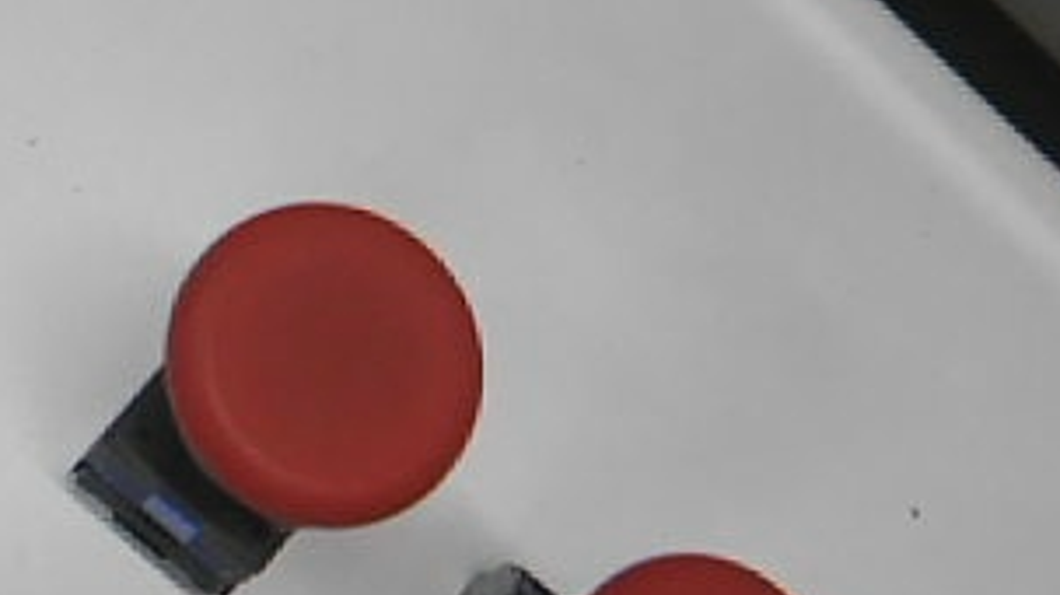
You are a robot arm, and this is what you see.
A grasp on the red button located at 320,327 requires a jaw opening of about 0.04 metres.
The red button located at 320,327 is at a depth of 0.20 metres.
